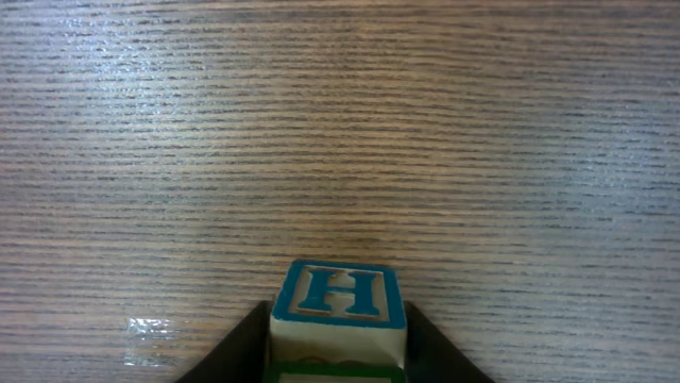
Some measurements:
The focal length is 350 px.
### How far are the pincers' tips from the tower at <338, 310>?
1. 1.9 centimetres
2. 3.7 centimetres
1

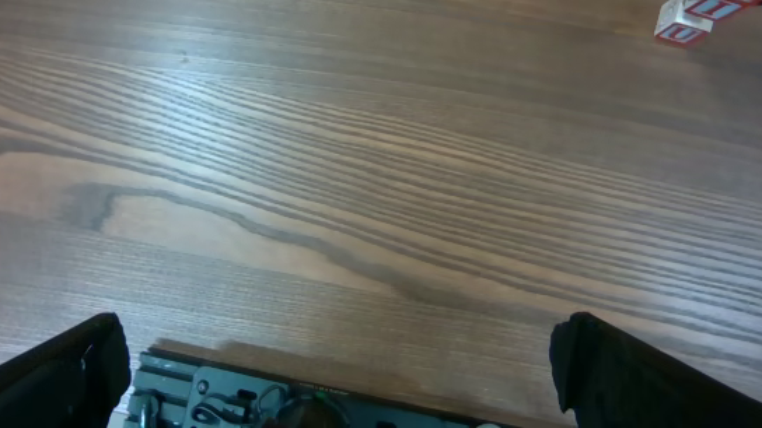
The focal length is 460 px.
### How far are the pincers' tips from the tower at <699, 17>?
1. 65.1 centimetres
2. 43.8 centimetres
2

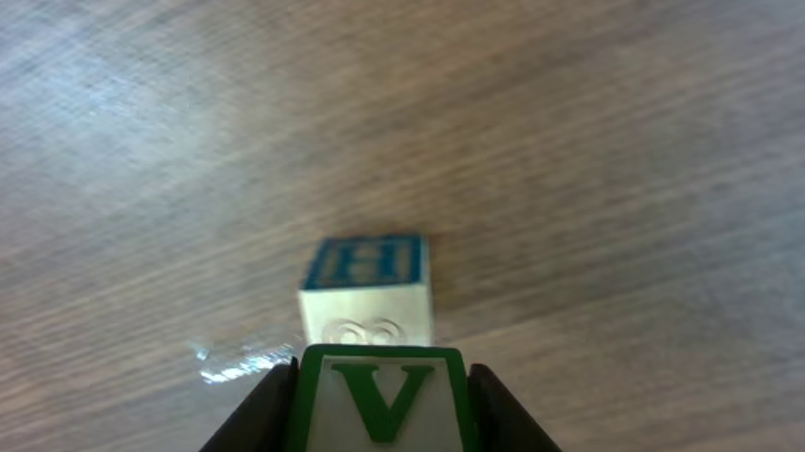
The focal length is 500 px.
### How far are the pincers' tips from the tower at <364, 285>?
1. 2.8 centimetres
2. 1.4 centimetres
1

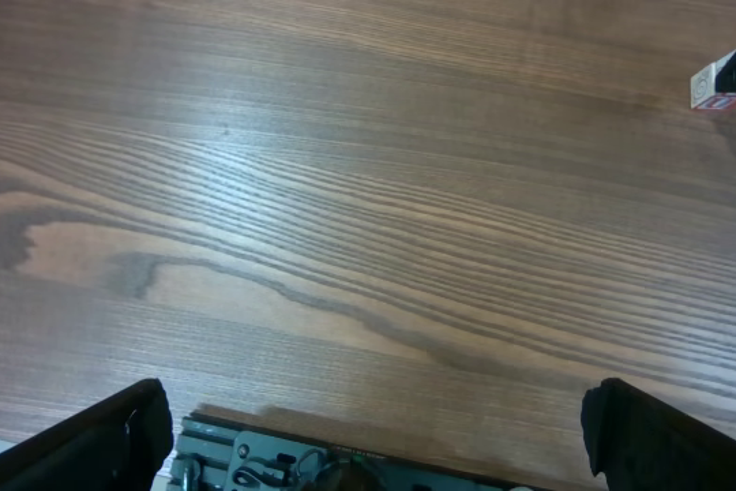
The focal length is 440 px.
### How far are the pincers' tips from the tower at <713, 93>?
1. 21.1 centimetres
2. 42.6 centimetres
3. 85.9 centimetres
2

